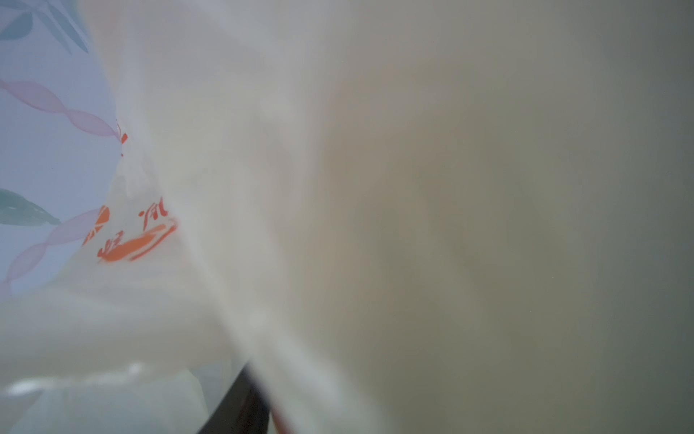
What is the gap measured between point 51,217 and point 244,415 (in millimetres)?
504

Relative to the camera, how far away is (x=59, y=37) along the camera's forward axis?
326 millimetres

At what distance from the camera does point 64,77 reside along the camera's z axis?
33.9 cm

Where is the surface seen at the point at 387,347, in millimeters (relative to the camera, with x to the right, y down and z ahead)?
(27, 56, 112)

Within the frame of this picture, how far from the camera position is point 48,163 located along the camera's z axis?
0.351 meters

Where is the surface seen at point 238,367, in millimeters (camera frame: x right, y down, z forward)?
(-40, 63, 109)

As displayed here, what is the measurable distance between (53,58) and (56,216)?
0.210 meters

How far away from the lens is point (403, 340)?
11.4 cm

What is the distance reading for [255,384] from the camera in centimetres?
7.3

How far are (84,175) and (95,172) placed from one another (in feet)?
0.047

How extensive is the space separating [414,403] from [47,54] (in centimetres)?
53.6

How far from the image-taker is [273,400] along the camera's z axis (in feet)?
0.292

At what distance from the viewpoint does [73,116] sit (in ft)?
1.165

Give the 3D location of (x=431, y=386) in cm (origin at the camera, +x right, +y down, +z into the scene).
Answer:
(4.6, 7.0, 10.7)

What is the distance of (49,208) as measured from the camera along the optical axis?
0.363 meters

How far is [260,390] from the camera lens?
76 mm
